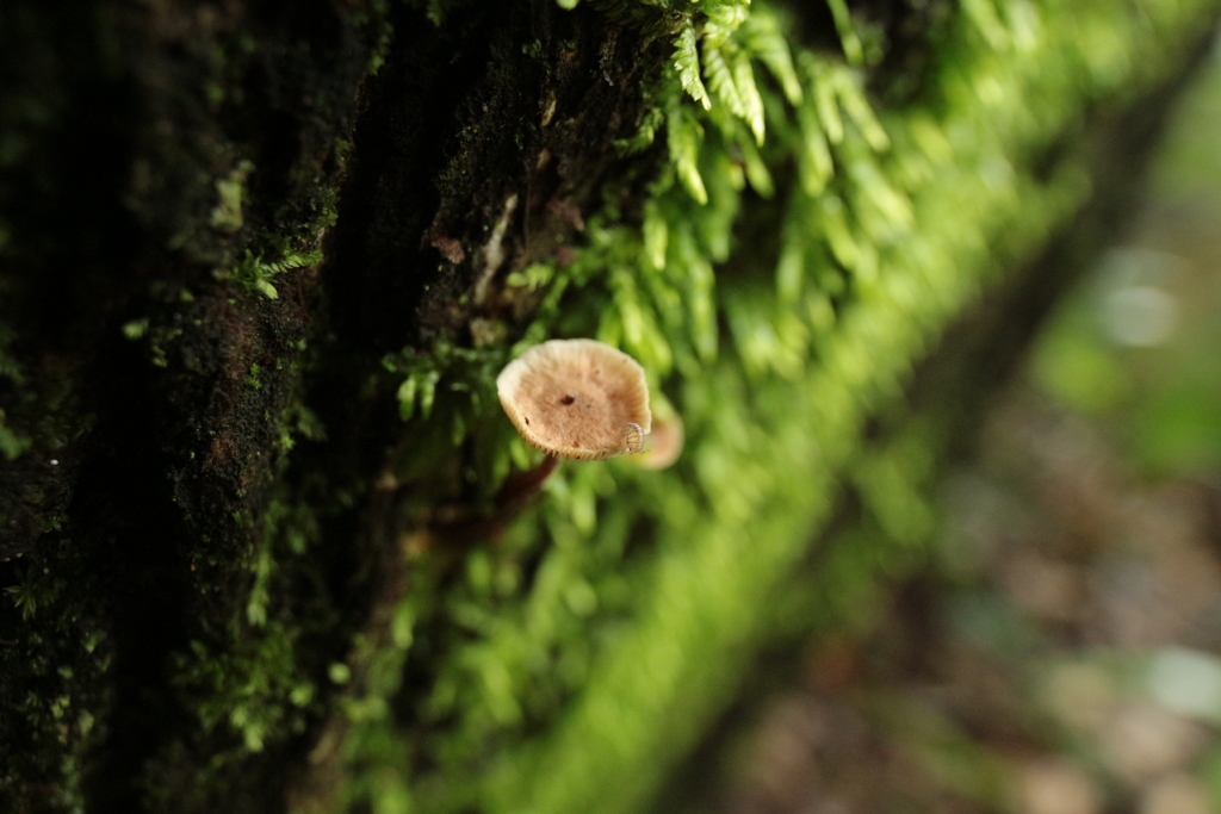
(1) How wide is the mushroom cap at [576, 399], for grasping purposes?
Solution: 1.3 cm
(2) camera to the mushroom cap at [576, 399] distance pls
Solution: 7.5 cm
